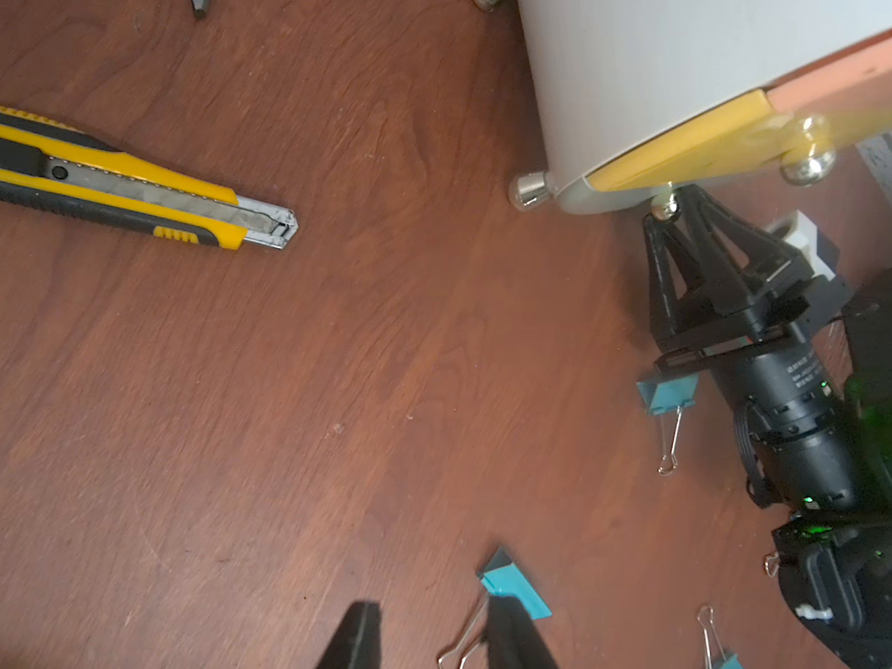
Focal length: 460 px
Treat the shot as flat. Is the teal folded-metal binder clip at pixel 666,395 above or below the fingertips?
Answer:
above
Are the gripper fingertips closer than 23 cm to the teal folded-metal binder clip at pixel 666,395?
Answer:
no
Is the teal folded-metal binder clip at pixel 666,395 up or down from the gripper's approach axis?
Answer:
down
